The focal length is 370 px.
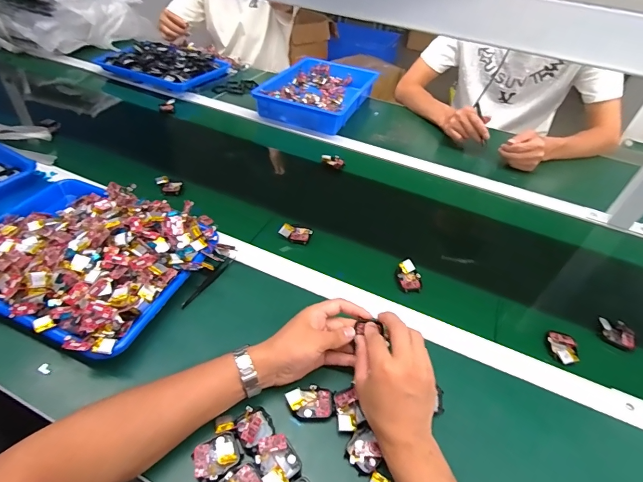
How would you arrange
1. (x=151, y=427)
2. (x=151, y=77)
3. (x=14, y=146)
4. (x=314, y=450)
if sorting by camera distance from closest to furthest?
(x=151, y=427) → (x=314, y=450) → (x=14, y=146) → (x=151, y=77)

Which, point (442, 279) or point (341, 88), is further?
point (341, 88)

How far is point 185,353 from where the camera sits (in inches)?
19.85

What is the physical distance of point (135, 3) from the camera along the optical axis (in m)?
1.21

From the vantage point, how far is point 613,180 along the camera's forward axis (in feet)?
3.11

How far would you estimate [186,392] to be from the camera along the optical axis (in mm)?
376

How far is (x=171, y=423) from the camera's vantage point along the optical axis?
36.7 cm

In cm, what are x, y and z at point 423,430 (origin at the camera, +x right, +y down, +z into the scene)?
(10.3, 19.3, 37.6)

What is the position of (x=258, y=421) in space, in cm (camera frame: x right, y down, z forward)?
(-7.2, 20.4, 41.7)

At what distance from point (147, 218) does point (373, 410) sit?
1.312 ft

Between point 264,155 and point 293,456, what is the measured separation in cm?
130.6

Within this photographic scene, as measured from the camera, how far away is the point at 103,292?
467 mm

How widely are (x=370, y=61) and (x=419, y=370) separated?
242.6cm

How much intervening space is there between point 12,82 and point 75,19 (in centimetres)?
31.6

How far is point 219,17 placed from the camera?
47.31 inches

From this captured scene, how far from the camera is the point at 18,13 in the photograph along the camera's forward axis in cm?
101.5

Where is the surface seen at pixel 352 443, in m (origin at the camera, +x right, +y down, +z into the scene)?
(0.033, 0.221, 0.402)

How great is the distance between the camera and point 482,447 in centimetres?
47.2

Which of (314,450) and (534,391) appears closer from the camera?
(314,450)

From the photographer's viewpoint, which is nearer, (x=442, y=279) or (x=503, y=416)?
(x=503, y=416)

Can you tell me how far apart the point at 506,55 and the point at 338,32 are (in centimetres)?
188.6

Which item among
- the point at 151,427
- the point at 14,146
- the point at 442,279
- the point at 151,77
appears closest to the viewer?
the point at 151,427

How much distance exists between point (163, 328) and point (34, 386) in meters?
0.15
